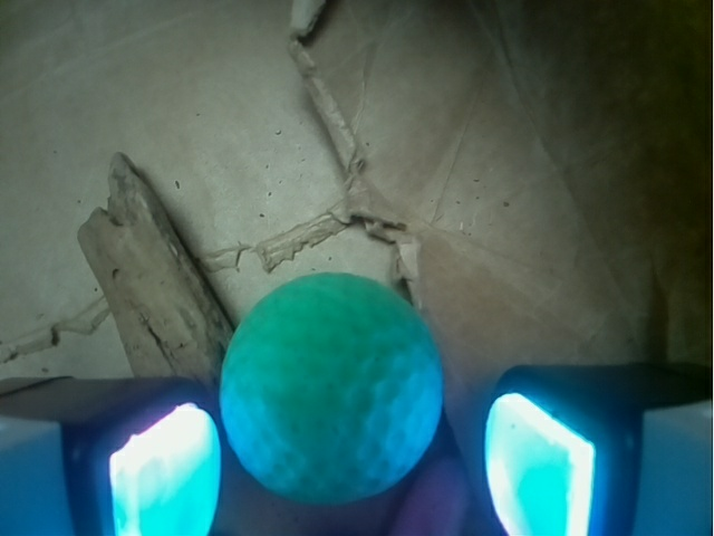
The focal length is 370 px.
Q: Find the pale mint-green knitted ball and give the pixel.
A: (326, 390)
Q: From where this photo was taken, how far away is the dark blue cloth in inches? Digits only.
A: not in the image
